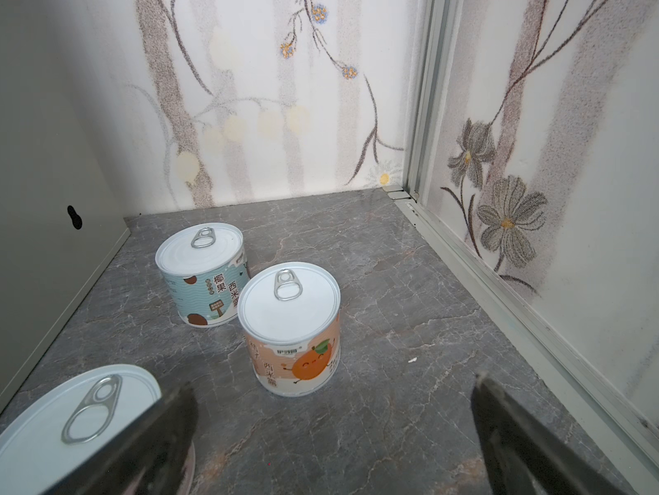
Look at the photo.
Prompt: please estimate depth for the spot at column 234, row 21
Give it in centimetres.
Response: 37.4 centimetres.

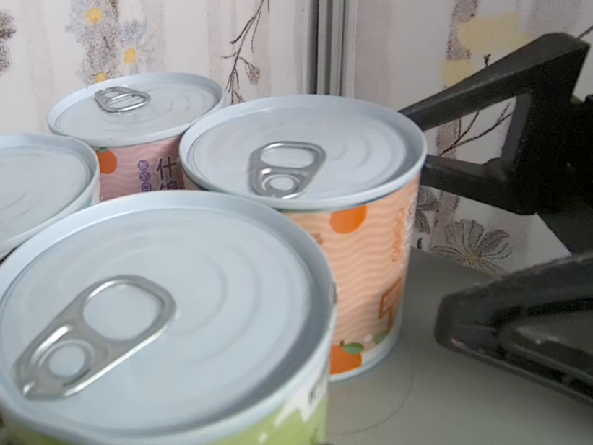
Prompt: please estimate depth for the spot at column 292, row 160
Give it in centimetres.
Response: 15.0 centimetres.

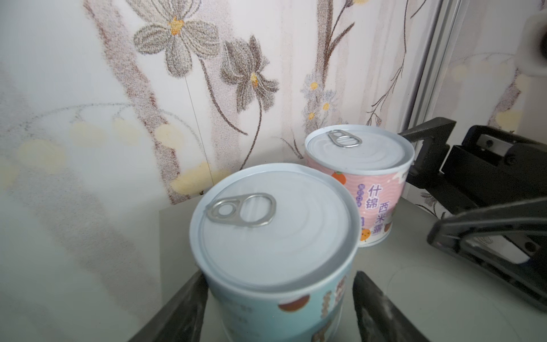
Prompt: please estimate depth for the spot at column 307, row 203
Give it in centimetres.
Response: 9.2 centimetres.

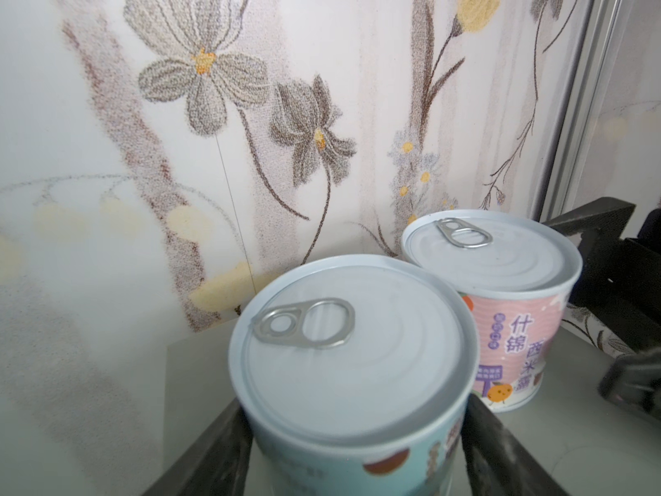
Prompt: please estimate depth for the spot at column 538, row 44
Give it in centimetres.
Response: 39.2 centimetres.

